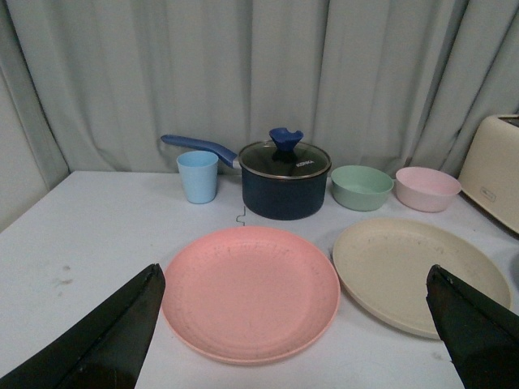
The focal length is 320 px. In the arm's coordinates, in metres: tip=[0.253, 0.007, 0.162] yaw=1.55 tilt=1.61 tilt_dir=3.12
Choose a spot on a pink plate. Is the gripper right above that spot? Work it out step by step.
Pink plate: at (250, 290)
Where the gripper would land: below the image
Error right in the image ≈ -0.011 m
Error up in the image ≈ 0.246 m
Image right, in the arm's axes = (cos(yaw), sin(yaw)) = (cos(1.55), sin(1.55)) = (0.021, 1.000)
Image up, in the arm's axes = (-sin(yaw), cos(yaw)) = (-1.000, 0.021)
Move = error right * image right + error up * image up = -0.011 * (0.021, 1.000) + 0.246 * (-1.000, 0.021) = (-0.246, -0.006) m
Goal = tip + move = (0.253, 0.007) + (-0.246, -0.006) = (0.007, 0.001) m
Distance to move = sqrt((-0.246)^2 + (-0.006)^2) = 0.246 m
Lined up (within 0.02 m)? 0.246 >= 0.02, so no
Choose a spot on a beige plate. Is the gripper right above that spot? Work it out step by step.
Beige plate: at (413, 270)
Where the gripper would land: below the image
Error right in the image ≈ 0.222 m
Error up in the image ≈ 0.281 m
Image right, in the arm's axes = (cos(yaw), sin(yaw)) = (cos(1.55), sin(1.55)) = (0.021, 1.000)
Image up, in the arm's axes = (-sin(yaw), cos(yaw)) = (-1.000, 0.021)
Move = error right * image right + error up * image up = 0.222 * (0.021, 1.000) + 0.281 * (-1.000, 0.021) = (-0.276, 0.228) m
Goal = tip + move = (0.253, 0.007) + (-0.276, 0.228) = (-0.023, 0.235) m
Distance to move = sqrt((-0.276)^2 + 0.228^2) = 0.358 m
Lined up (within 0.02 m)? 0.358 >= 0.02, so no
